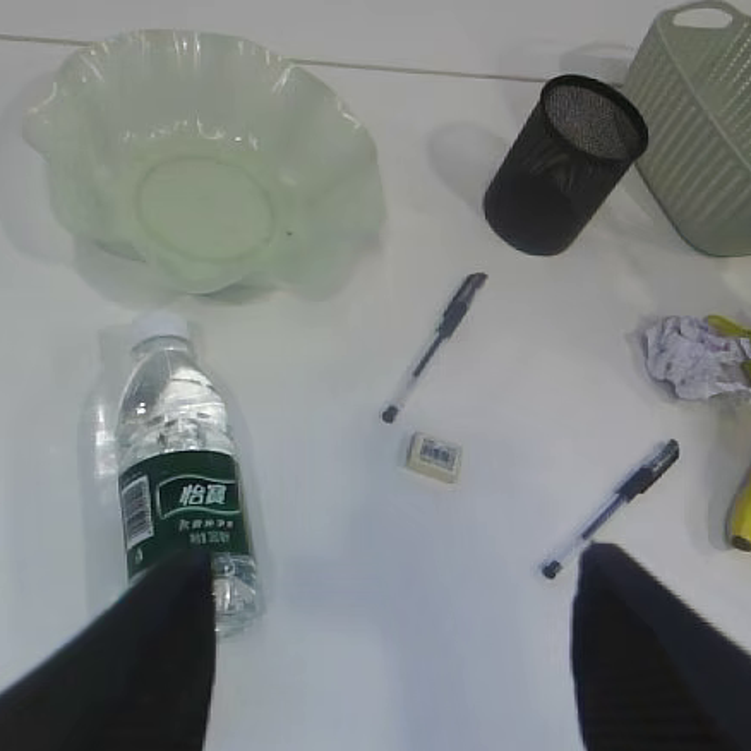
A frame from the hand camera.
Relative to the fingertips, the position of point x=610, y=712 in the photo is lower.
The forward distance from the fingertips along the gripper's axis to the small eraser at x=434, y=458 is 0.36 m.
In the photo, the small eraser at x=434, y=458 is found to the right of the gripper.
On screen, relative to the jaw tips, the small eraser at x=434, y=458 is higher.
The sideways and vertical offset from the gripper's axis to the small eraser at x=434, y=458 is 0.03 m to the right and 0.15 m down.
